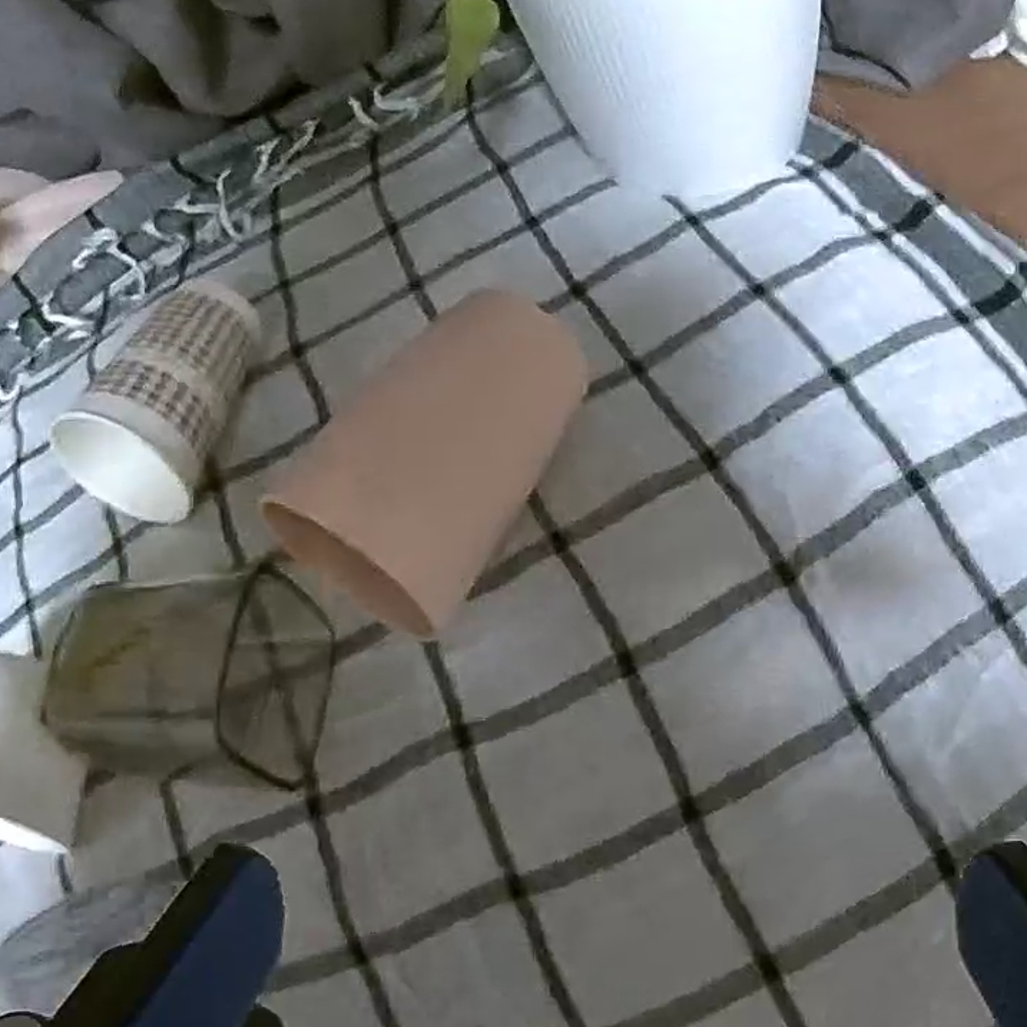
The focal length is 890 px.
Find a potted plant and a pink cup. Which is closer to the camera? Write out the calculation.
Potted plant: at (686, 37), depth ≈ 28.2 cm
Pink cup: at (400, 503), depth ≈ 25.0 cm
Comparison: 25.0 < 28.2
Closer to the camera: pink cup
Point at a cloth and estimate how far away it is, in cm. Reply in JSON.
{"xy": [877, 567], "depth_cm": 27.6}
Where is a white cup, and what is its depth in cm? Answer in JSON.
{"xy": [145, 424], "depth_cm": 30.3}
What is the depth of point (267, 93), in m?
0.416
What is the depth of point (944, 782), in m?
0.243
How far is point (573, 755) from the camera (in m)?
0.272
